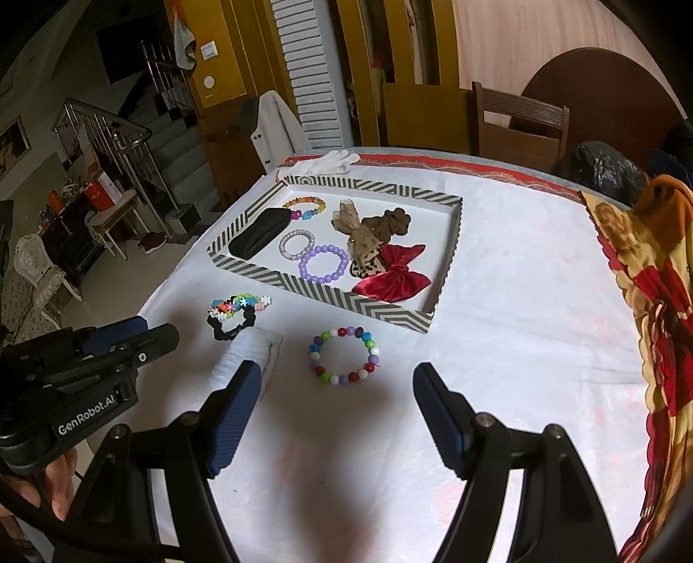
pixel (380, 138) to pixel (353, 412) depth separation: 30.5 in
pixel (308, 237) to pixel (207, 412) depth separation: 12.2 in
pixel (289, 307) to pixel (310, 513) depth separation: 5.7 in
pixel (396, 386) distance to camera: 9.3 in
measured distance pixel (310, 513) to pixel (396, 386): 5.7 in
